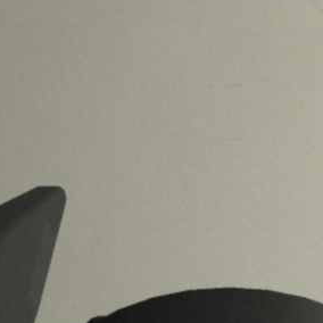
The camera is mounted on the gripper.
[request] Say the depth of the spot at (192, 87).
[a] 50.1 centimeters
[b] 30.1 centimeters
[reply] b
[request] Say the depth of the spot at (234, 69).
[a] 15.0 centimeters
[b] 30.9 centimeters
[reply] b
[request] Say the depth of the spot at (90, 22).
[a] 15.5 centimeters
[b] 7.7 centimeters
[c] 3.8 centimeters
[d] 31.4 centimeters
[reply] d
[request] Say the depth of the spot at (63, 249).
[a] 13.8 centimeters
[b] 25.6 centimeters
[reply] b
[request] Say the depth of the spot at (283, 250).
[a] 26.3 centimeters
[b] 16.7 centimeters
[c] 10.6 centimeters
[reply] a
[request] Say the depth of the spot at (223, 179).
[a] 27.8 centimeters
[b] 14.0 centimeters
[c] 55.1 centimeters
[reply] a
